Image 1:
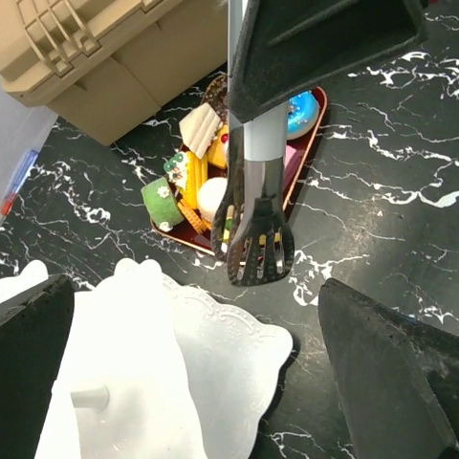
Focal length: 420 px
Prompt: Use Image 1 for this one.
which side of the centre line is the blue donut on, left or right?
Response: right

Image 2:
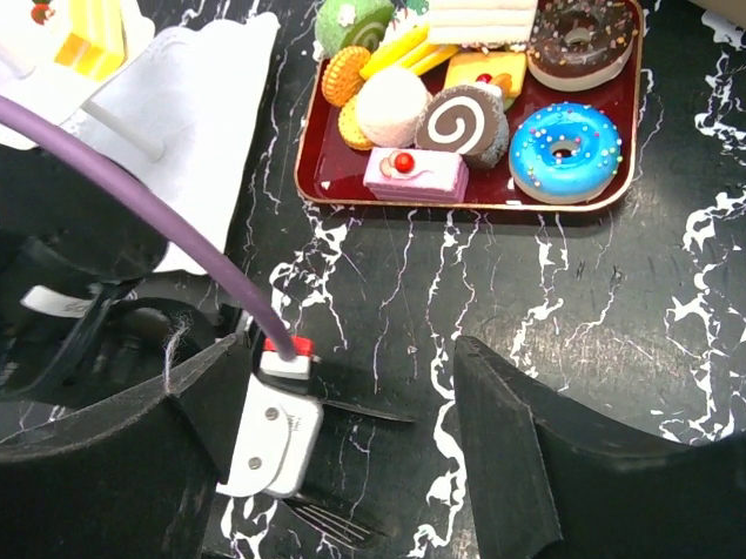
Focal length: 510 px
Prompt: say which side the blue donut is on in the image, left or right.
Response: right

